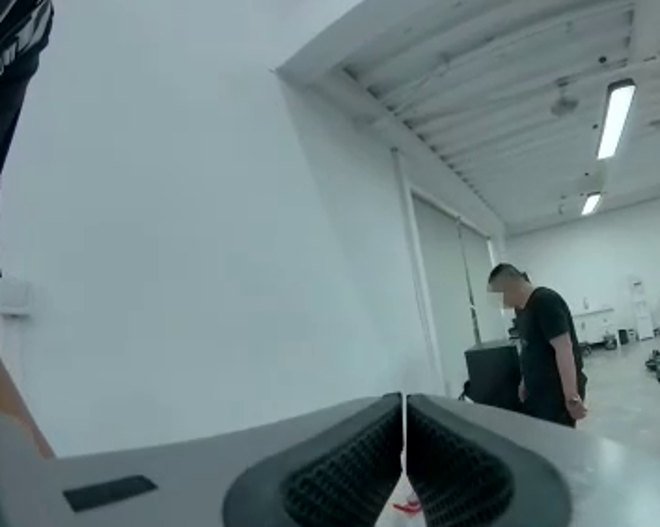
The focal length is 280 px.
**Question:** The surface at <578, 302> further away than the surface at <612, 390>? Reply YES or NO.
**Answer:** YES

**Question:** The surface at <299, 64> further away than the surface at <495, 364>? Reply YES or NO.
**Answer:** NO

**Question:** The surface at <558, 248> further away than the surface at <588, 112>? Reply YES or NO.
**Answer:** YES

